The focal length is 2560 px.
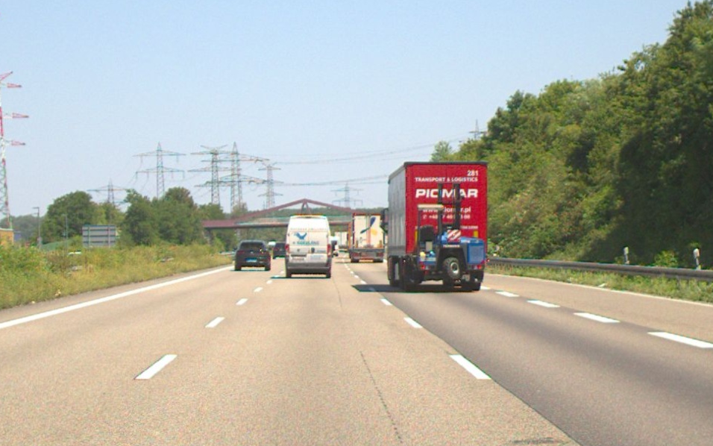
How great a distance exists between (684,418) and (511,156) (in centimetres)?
5700

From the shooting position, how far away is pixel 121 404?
76.6ft

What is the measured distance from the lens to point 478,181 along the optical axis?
78.5 metres

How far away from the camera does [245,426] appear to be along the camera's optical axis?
800 inches

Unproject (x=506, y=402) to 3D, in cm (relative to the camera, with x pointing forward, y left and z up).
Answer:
(2369, -139, -165)

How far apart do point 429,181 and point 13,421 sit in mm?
57250

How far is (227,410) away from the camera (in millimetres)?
22378

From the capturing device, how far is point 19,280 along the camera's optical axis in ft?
192

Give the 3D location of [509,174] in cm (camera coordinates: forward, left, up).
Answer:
(7815, -469, 147)

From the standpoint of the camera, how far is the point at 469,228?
77289 millimetres

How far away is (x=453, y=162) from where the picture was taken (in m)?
78.6

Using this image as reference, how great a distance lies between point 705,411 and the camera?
73.2 feet

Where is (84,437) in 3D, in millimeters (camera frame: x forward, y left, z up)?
(19141, 2043, -1601)

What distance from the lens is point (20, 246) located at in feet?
219
